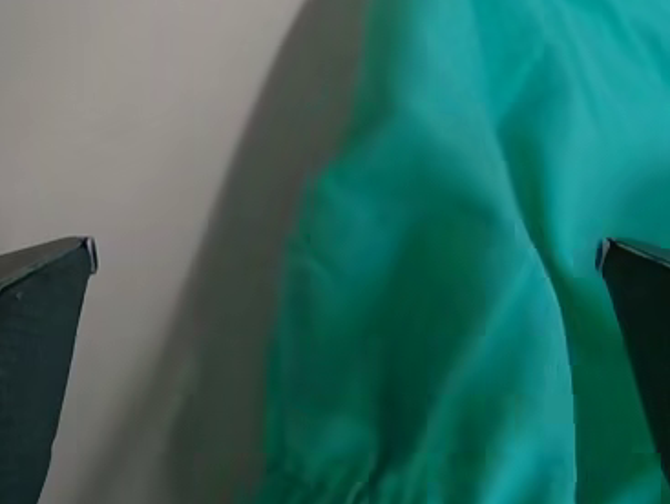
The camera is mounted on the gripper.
point (583, 26) rearward offset from point (177, 141)	0.08 metres
point (537, 17) rearward offset from point (523, 457)	0.08 metres
distance from camera to point (437, 325)	0.12 metres
range point (177, 141) to point (437, 325)	0.06 metres
point (66, 346) z distance from camera	0.10 metres
point (537, 17) to point (523, 457) dist	0.13 metres
